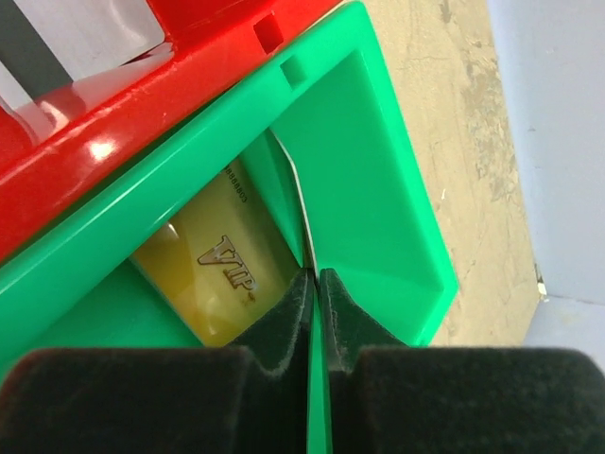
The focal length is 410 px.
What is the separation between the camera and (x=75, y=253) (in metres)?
0.073

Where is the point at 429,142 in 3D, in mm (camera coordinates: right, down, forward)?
(92, -61, 292)

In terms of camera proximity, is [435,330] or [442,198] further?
[442,198]

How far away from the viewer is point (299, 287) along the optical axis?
0.119 metres

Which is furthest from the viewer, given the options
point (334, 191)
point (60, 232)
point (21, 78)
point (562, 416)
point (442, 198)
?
point (442, 198)

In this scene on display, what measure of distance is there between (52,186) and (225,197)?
0.094 metres

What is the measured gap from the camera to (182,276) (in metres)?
0.156

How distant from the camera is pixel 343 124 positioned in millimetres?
137

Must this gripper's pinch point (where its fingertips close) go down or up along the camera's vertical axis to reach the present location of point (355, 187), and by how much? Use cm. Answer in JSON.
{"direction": "up", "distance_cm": 3.2}

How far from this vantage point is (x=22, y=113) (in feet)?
0.377

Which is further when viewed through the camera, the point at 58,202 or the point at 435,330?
the point at 435,330

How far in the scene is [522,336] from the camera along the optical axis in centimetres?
49.3

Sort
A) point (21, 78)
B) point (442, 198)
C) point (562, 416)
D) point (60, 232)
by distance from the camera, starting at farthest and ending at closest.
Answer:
point (442, 198), point (21, 78), point (60, 232), point (562, 416)

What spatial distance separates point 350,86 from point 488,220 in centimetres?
30.2

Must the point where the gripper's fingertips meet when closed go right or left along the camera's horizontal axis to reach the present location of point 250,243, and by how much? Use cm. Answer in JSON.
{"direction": "left", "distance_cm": 2.7}

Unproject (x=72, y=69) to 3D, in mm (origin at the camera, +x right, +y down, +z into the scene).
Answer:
(-70, -48, 128)

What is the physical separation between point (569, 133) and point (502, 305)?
189 millimetres

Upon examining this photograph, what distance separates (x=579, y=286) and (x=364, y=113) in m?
0.521

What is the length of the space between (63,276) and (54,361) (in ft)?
0.144

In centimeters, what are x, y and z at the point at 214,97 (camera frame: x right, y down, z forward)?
(-1.9, -2.8, 9.0)

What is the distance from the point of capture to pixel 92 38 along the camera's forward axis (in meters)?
0.130

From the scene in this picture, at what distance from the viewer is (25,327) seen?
70 millimetres

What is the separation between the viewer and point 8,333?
0.224 feet

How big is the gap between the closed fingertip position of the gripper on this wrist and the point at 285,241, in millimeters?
45

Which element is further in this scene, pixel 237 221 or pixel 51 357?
pixel 237 221

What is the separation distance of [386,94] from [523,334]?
47.7 centimetres

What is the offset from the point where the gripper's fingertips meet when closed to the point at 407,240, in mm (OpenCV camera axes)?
(37, -12, 11)
